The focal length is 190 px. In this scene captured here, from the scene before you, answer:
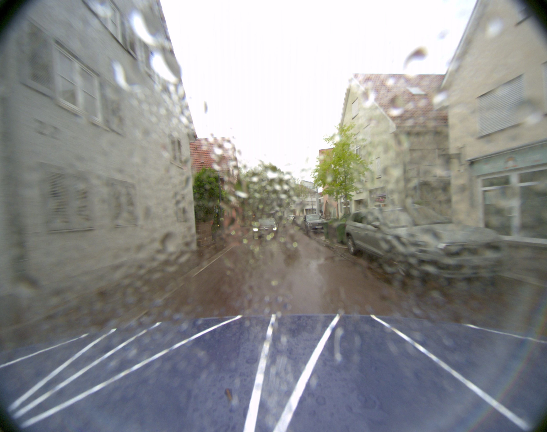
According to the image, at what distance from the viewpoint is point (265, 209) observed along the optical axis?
1439 inches

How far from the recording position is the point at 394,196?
1224 cm

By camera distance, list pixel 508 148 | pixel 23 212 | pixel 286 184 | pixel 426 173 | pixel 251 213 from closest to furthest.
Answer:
pixel 23 212 < pixel 508 148 < pixel 426 173 < pixel 286 184 < pixel 251 213

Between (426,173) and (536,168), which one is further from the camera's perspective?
(426,173)

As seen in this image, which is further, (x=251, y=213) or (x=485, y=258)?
(x=251, y=213)

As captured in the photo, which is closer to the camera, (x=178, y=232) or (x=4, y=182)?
(x=4, y=182)

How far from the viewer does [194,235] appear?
9.79 m

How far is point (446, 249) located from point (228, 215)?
17986mm

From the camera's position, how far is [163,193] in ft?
23.9

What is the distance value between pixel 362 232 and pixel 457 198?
198 inches

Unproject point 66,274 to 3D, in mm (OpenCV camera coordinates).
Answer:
(-4048, 1098, 3731)

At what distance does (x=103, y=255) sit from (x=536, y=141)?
39.3ft

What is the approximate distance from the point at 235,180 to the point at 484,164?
20.4 meters

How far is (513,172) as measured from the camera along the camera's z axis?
19.5 ft

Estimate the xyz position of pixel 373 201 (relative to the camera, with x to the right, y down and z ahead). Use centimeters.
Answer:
(748, -126, 1452)

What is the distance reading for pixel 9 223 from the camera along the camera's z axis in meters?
2.91

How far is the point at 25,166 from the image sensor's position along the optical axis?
3226 mm

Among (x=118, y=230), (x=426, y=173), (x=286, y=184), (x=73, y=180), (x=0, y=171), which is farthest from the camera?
(x=286, y=184)

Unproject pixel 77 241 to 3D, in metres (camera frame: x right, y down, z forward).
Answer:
(-4.11, 0.48, 4.01)

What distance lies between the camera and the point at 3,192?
2.87 metres

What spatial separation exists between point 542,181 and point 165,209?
1384cm

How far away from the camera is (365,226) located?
5.79 meters

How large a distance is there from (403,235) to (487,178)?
5357 millimetres
